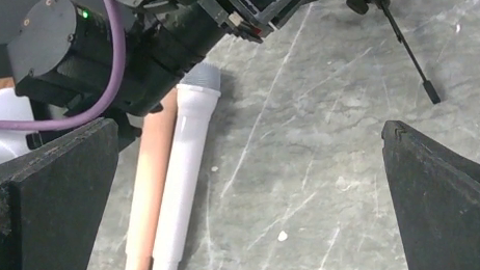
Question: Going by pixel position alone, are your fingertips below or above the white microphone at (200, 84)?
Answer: Below.

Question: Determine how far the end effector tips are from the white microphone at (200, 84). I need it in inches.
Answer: Roughly 13.5 inches.

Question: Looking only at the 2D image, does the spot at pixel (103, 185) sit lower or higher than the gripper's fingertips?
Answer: Lower.

